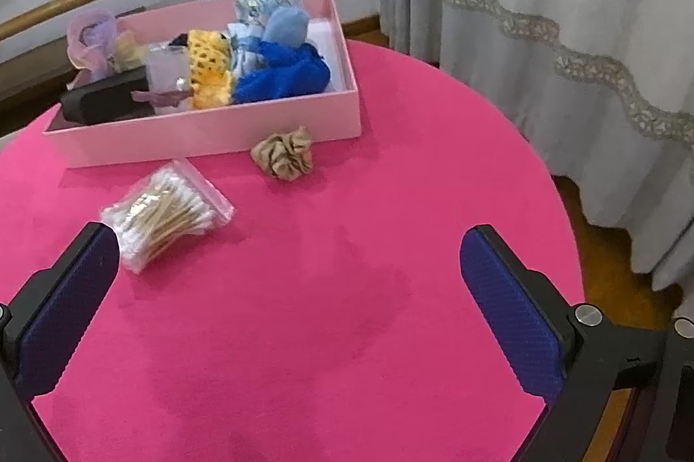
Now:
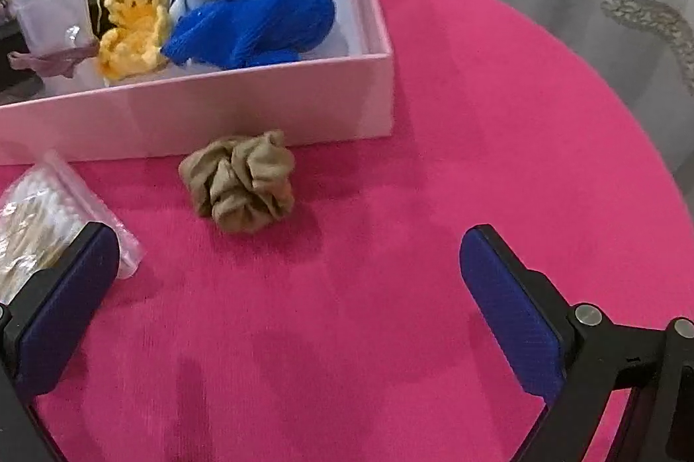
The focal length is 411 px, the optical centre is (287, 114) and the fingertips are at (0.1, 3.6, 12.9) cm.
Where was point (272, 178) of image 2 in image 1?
[305, 146]
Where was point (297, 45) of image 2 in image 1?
[311, 92]
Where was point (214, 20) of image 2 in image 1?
[264, 79]
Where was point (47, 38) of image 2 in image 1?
[164, 83]
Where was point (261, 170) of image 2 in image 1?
[299, 142]
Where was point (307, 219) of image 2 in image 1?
[319, 174]
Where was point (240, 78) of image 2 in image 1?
[280, 104]
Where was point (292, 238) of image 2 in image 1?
[312, 183]
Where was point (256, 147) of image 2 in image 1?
[295, 133]
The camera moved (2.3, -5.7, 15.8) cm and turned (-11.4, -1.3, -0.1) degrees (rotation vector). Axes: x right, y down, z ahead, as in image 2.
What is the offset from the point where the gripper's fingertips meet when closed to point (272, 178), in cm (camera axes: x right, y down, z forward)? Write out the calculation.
In image 1: (305, 146)
Lens distortion: small
Corrected for the turn = (305, 146) rotated by (11.4, 1.3, 0.1) degrees = (314, 64)
Shift in y = 64 - 178 = -114 px
Pixels from centre = 64 - 114 = -50 px
Depth = (focal length · move down - pixels from centre · move ahead) / shift = (411 · (-5.7) - (-50) · 15.8) / (-114) = (-2342.7 - (-790)) / (-114) = -1552.7 / (-114) = 13.6 cm
Right of the camera = (x - centre x) · depth / focal length = (272 - 287) · 13.6 / 411 = -0.5 cm
Down from the camera = (y - centre y) · depth / focal length = (178 - 114) · 13.6 / 411 = 2.1 cm
Offset = (right, down, depth) - fingertips = (-0.5, 2.1, 13.6) - (0.1, 3.6, 12.9) = (-0.6, -1.5, 0.7) cm
Between the fingers? maybe
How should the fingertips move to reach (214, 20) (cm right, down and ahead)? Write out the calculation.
In image 1: (264, 79)
Lens distortion: small
Corrected for the turn = (264, 79) rotated by (11.4, 1.3, 0.1) degrees = (273, -6)
Shift in x = 273 - 214 = 59 px
Pixels from centre = 273 - 287 = -14 px
Depth = (focal length · move right - pixels from centre · move ahead) / shift = (411 · 2.3 - (-14) · 15.8) / 59 = (945.3 - (-221.2)) / 59 = 1166.5 / 59 = 19.8 cm
Right of the camera ≈ -3.6 cm
Down from the camera ≈ -4.7 cm
Offset = (right, down, depth) - fingertips = (-3.6, -4.7, 19.8) - (0.1, 3.6, 12.9) = (-3.7, -8.3, 6.9) cm
Between the fingers? no
